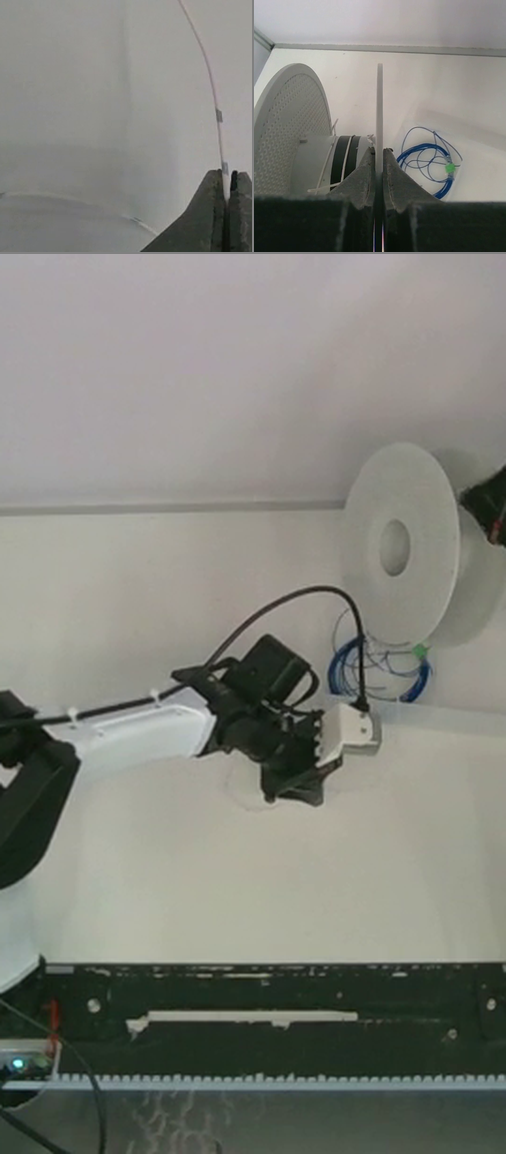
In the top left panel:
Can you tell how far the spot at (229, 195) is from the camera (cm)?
11.9 centimetres
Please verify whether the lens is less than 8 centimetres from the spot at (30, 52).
no
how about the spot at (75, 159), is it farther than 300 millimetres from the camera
no
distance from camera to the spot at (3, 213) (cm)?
18.8 centimetres
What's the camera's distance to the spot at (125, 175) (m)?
0.183 metres
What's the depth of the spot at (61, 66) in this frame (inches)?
7.1 inches
